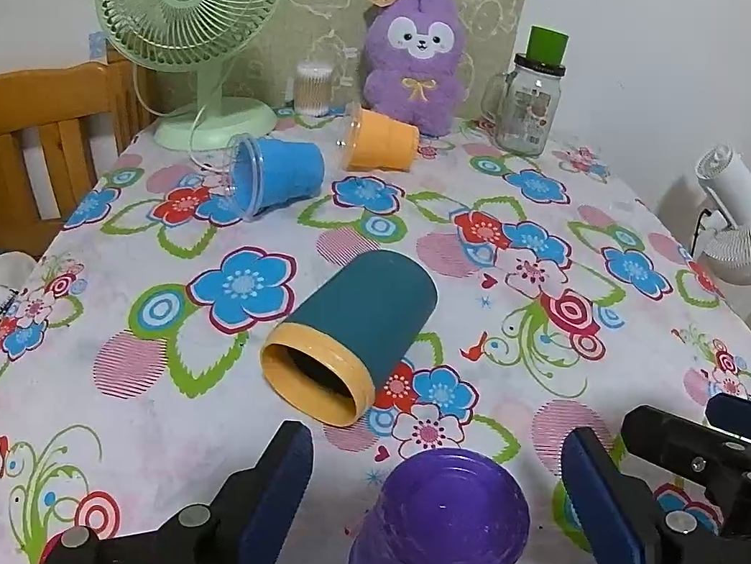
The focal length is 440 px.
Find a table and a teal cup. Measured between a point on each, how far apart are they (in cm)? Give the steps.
Table: at (141, 444), depth ≈ 20.2 cm
Teal cup: at (351, 335), depth ≈ 22.1 cm
Difference in the image plane ≈ 13.9 cm
Depth difference = 22.1 - 20.2 = 1.9 cm
Total distance = sqrt(difference in the image plane^2 + depth difference^2) = sqrt(13.9^2 + 1.9^2) = 14.0 cm
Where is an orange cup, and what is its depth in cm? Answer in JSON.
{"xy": [378, 142], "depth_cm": 44.2}
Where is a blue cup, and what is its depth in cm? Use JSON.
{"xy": [279, 174], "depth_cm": 35.6}
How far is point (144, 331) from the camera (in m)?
0.260
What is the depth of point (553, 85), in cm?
52.8
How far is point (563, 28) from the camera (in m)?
0.596
